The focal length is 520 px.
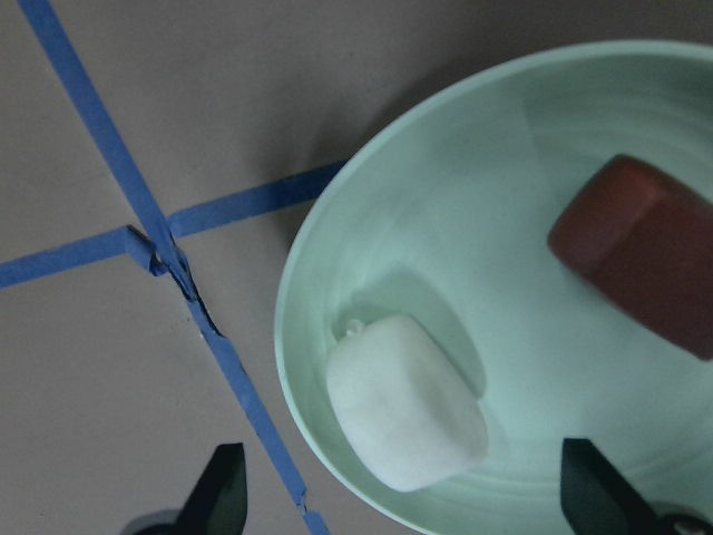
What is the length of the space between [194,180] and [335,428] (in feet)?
0.35

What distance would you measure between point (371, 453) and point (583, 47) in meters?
0.13

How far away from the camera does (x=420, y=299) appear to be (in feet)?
0.62

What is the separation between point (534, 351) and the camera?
0.20m

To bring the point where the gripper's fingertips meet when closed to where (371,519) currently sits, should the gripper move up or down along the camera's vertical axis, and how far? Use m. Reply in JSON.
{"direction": "down", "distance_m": 0.066}

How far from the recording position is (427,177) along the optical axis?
6.41 inches

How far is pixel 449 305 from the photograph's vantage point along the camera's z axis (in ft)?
0.62

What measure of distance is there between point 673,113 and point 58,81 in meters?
0.19

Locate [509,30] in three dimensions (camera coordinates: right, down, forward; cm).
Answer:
(4.4, -7.0, 15.1)

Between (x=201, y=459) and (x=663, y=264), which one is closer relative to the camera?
(x=663, y=264)

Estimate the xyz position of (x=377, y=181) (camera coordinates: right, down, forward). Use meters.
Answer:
(0.005, -0.027, 0.156)

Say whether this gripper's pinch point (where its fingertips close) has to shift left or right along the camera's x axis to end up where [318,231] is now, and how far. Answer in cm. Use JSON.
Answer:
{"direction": "left", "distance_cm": 2.5}

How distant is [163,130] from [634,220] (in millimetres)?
145

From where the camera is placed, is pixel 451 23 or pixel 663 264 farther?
pixel 451 23

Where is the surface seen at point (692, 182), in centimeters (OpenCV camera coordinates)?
(10.2, -2.7, 15.8)

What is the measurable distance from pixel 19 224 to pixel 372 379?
0.14 meters

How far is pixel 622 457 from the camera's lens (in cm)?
21.2

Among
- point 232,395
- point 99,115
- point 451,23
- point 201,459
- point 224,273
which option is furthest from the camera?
point 201,459

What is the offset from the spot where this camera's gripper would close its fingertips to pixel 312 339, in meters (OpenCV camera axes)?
(-0.029, -0.032, 0.026)

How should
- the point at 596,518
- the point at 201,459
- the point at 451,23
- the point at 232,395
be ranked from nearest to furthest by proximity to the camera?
the point at 596,518 → the point at 451,23 → the point at 232,395 → the point at 201,459

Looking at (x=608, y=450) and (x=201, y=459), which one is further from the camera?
(x=201, y=459)

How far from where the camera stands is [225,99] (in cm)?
16.7

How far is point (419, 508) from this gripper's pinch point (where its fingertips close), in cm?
6.8

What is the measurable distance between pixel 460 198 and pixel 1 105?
0.516 ft

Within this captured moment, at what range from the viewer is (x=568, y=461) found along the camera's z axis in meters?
0.14

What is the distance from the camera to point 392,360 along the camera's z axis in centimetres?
17.1

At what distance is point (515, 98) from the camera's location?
0.14 metres
